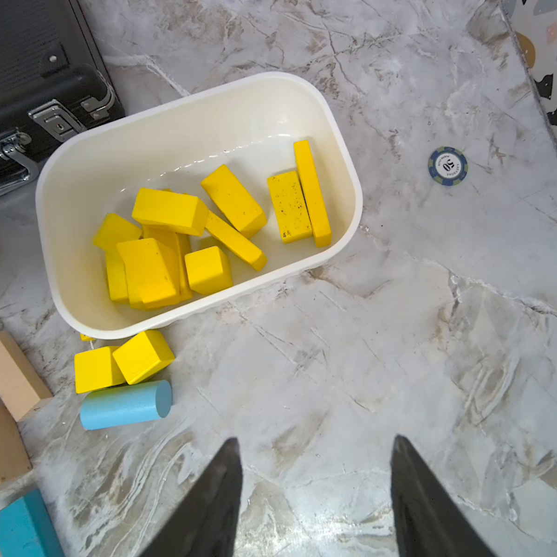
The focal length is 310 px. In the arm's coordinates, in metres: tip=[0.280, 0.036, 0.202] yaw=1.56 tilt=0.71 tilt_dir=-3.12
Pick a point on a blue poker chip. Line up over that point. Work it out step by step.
Blue poker chip: pixel (449, 167)
Going straight down, the gripper lands at: (324, 393)
Offset right in the image ≈ 0.128 m
Offset up in the image ≈ 0.207 m
Image right, in the arm's axes = (cos(yaw), sin(yaw)) = (cos(1.56), sin(1.56)) = (0.011, 1.000)
Image up, in the arm's axes = (-sin(yaw), cos(yaw)) = (-1.000, 0.011)
Move = offset right × image right + offset up × image up = 0.128 × (0.011, 1.000) + 0.207 × (-1.000, 0.011) = (-0.206, 0.130) m
Target = tip + move = (0.280, 0.036) + (-0.206, 0.130) = (0.074, 0.166) m
Length of the move = √((-0.206)² + 0.130²) = 0.244 m
Already lined up (within 0.02 m)? 0.244 ≥ 0.02, so no
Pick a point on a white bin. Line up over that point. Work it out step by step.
White bin: pixel (238, 124)
Going straight down, the gripper lands at: (324, 393)
Offset right in the image ≈ -0.082 m
Offset up in the image ≈ 0.230 m
Image right, in the arm's axes = (cos(yaw), sin(yaw)) = (cos(1.56), sin(1.56)) = (0.011, 1.000)
Image up, in the arm's axes = (-sin(yaw), cos(yaw)) = (-1.000, 0.011)
Move = offset right × image right + offset up × image up = -0.082 × (0.011, 1.000) + 0.230 × (-1.000, 0.011) = (-0.231, -0.079) m
Target = tip + move = (0.280, 0.036) + (-0.231, -0.079) = (0.049, -0.043) m
Length of the move = √((-0.231)² + (-0.079)²) = 0.244 m
Already lined up (within 0.02 m)? 0.244 ≥ 0.02, so no
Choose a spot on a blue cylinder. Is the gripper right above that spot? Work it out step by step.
Blue cylinder: pixel (126, 404)
Going straight down, the gripper lands at: (324, 393)
Offset right in the image ≈ -0.157 m
Offset up in the image ≈ -0.007 m
Image right, in the arm's axes = (cos(yaw), sin(yaw)) = (cos(1.56), sin(1.56)) = (0.011, 1.000)
Image up, in the arm's axes = (-sin(yaw), cos(yaw)) = (-1.000, 0.011)
Move = offset right × image right + offset up × image up = -0.157 × (0.011, 1.000) + (-0.007) × (-1.000, 0.011) = (0.005, -0.157) m
Target = tip + move = (0.280, 0.036) + (0.005, -0.157) = (0.285, -0.121) m
Length of the move = √(0.005² + (-0.157)²) = 0.157 m
Lined up (within 0.02 m)? 0.157 ≥ 0.02, so no
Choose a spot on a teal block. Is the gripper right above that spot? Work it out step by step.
Teal block: pixel (22, 525)
Going straight down, the gripper lands at: (324, 393)
Offset right in the image ≈ -0.237 m
Offset up in the image ≈ -0.093 m
Image right, in the arm's axes = (cos(yaw), sin(yaw)) = (cos(1.56), sin(1.56)) = (0.011, 1.000)
Image up, in the arm's axes = (-sin(yaw), cos(yaw)) = (-1.000, 0.011)
Move = offset right × image right + offset up × image up = -0.237 × (0.011, 1.000) + (-0.093) × (-1.000, 0.011) = (0.090, -0.238) m
Target = tip + move = (0.280, 0.036) + (0.090, -0.238) = (0.370, -0.202) m
Length of the move = √(0.090² + (-0.238)²) = 0.254 m
Lined up (within 0.02 m)? 0.254 ≥ 0.02, so no
